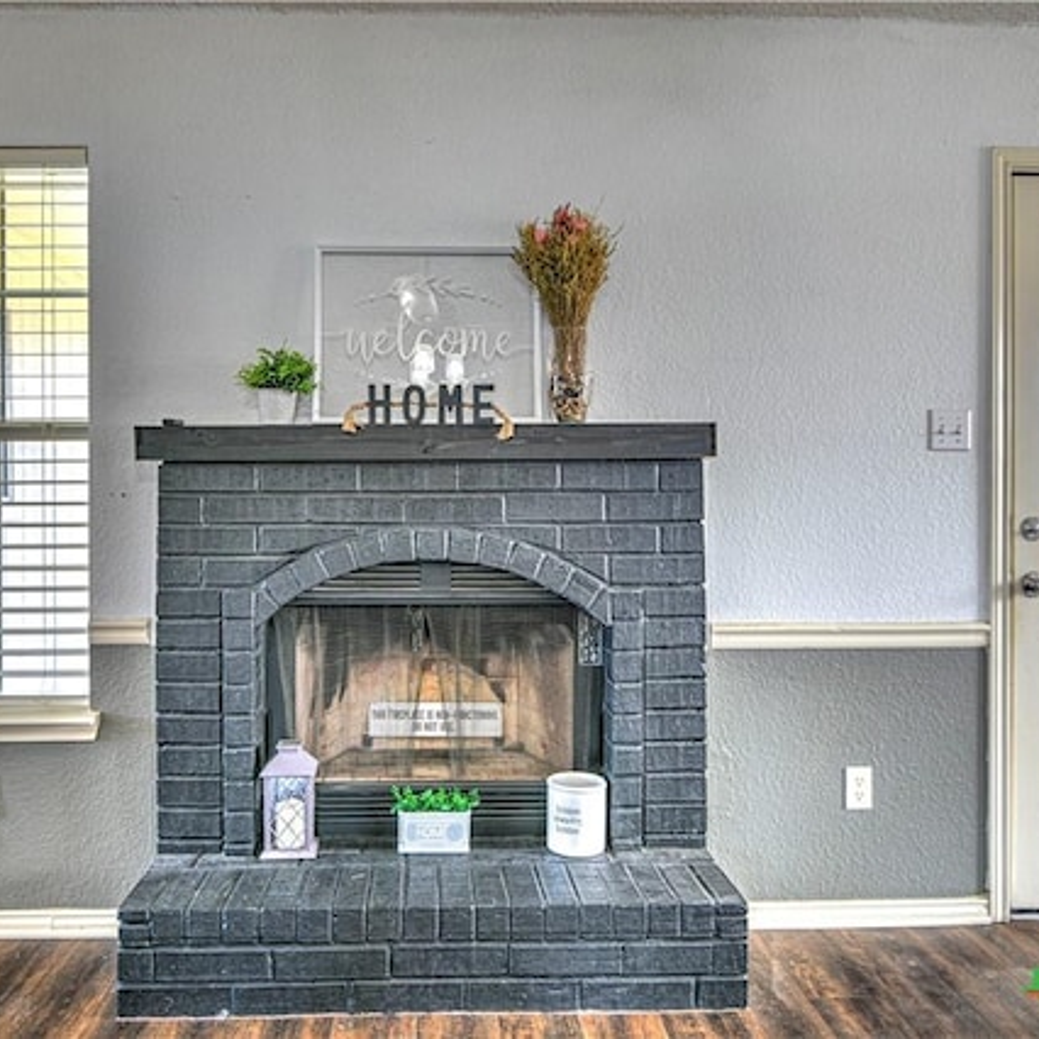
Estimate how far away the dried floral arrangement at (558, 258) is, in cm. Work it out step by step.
Edges: (564, 203), (564, 327)
Physical size ≈ 30.7 cm
Size in pixels = 327 - 203 = 124 px
Focal length ≈ 930 px
Distance from the camera = focal length * physical size / size in pixels = 930 * 30.7 / 124 = 230.2 cm
